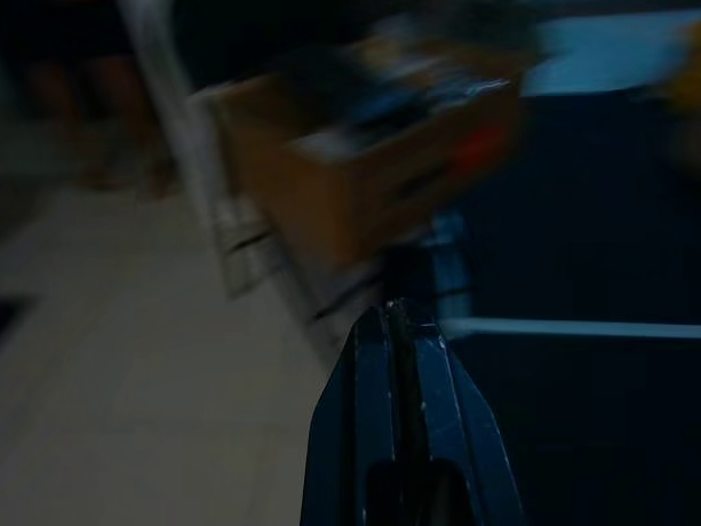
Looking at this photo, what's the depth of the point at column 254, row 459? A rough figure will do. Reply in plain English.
From where the picture was taken, the point at column 254, row 459 is about 35 in away.

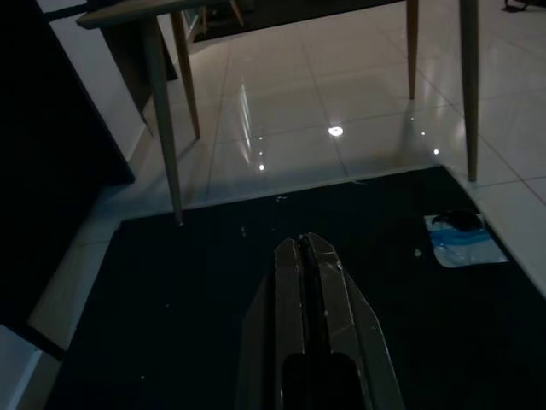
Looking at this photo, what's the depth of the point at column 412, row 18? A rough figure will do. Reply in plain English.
From where the picture was taken, the point at column 412, row 18 is about 53 in away.

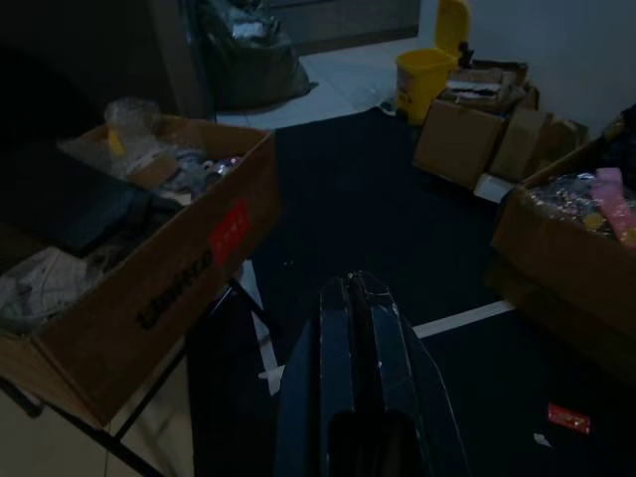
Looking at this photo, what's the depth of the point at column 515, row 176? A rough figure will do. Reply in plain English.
From where the picture was taken, the point at column 515, row 176 is about 48 in away.

